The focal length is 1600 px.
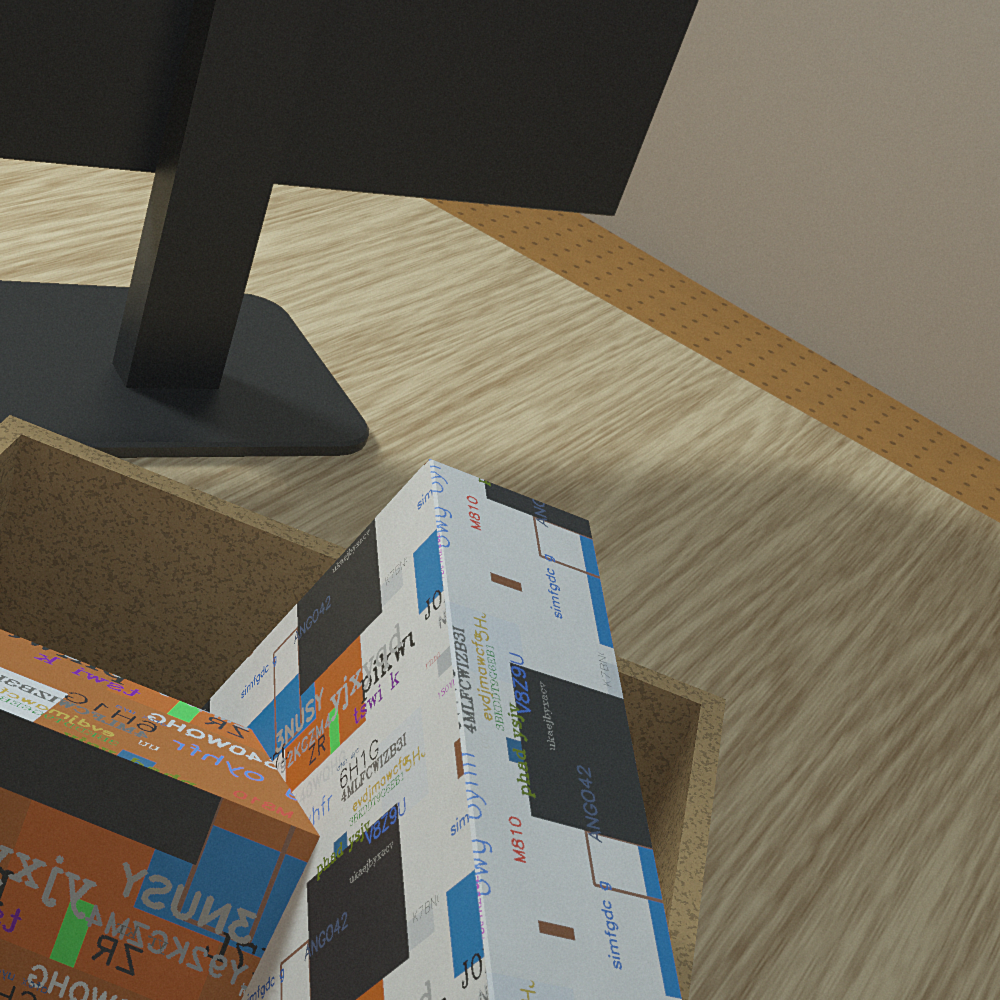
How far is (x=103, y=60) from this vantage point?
78.7 centimetres

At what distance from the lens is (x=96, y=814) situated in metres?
0.430

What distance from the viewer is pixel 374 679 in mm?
429

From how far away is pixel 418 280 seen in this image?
1.142m

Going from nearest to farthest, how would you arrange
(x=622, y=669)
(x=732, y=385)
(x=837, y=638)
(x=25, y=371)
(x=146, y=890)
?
(x=146, y=890) < (x=622, y=669) < (x=25, y=371) < (x=837, y=638) < (x=732, y=385)

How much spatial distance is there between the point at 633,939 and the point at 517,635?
0.085 metres

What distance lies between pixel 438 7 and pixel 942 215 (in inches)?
87.73

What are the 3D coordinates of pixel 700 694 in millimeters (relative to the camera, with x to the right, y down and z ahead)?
(77, 75, 617)

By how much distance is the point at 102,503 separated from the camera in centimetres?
62.3

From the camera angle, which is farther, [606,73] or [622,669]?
[606,73]

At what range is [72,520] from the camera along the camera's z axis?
62.9cm

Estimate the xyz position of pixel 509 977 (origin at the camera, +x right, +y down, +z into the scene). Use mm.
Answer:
(2, 104, 347)

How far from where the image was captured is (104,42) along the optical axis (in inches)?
30.76

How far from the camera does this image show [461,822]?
372mm

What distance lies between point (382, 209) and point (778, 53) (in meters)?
1.971

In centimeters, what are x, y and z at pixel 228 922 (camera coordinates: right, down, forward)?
(-7.3, 11.4, 43.2)

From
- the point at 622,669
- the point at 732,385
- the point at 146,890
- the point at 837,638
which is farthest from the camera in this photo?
the point at 732,385

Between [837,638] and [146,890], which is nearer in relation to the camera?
[146,890]

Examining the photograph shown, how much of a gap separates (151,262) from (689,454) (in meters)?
0.385

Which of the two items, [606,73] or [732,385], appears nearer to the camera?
[606,73]

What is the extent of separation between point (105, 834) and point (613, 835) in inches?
5.48

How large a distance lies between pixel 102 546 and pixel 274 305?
1.342 feet

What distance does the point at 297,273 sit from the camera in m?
1.088
